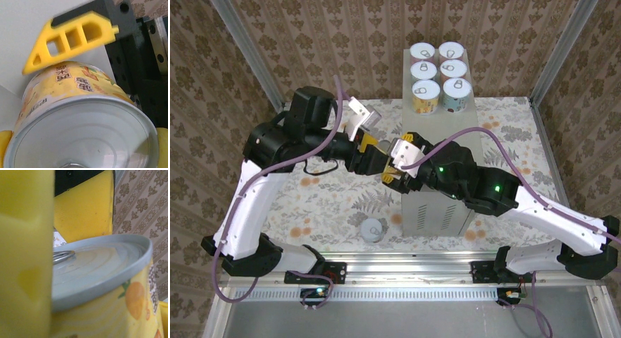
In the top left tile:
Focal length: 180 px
> Can you tell me how I should move the hand, sideways, vertically and forward or back, to get to the yellow tin at <84, 120>?
left by 0.000 meters; up by 0.017 meters; back by 0.005 meters
